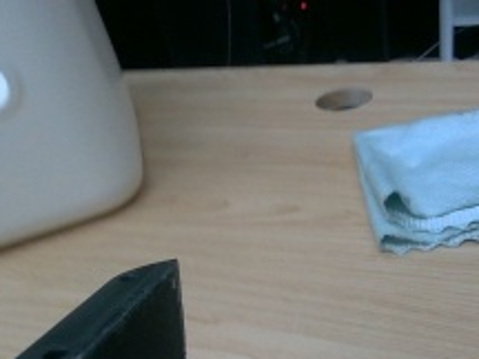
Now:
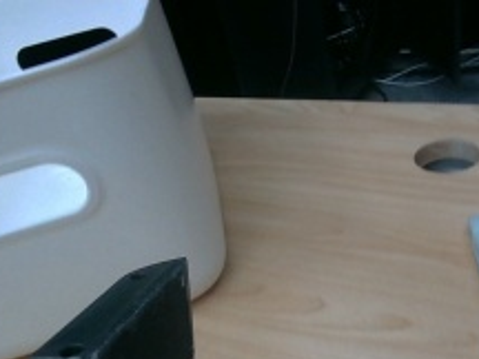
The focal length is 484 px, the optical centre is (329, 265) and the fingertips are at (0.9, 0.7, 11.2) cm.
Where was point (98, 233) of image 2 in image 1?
[16, 131]
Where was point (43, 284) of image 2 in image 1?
out of view
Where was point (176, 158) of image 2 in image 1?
[90, 69]
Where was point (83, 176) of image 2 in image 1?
[2, 73]
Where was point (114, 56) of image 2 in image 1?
out of view
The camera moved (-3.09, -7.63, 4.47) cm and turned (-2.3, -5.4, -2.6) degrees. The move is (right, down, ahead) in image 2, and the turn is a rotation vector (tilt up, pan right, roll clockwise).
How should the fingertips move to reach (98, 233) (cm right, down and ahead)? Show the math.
Same point in image 1: (16, 131)
Lens distortion: small
Corrected for the turn = (16, 131) rotated by (2.3, 5.4, 2.6) degrees = (80, 105)
Disparity in y = 105 - 233 = -128 px
Pixels from centre = 105 - 265 = -160 px
Depth = (focal length * move down - pixels from centre * move ahead) / disparity = (484 * (-7.63) - (-160) * 4.47) / (-128) = (-3692.92 - (-715.2)) / (-128) = -2977.72 / (-128) = 23.3 cm
Right of the camera = (x - centre x) * depth / focal length = (98 - 329) * 23.3 / 484 = -11.1 cm
Down from the camera = (y - centre y) * depth / focal length = (233 - 265) * 23.3 / 484 = -1.5 cm
From the fingertips = (right, down, depth) - fingertips = (-11.1, -1.5, 23.3) - (0.9, 0.7, 11.2) = (-12.0, -2.2, 12.1) cm
Would closing now pinch that exact spot? no
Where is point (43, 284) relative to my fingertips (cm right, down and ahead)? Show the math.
Same point in image 1: out of view, so can't triangulate
Depth by eye ~ 24.2 cm
Right of the camera = (x - centre x) * depth / focal length = (43 - 329) * 24.2 / 484 = -14.3 cm
Down from the camera = (y - centre y) * depth / focal length = (284 - 265) * 24.2 / 484 = 1.0 cm
From the fingertips = (right, down, depth) - fingertips = (-14.3, 1.0, 24.2) - (0.9, 0.7, 11.2) = (-15.2, 0.3, 13.0) cm
Would closing now pinch that exact spot? no
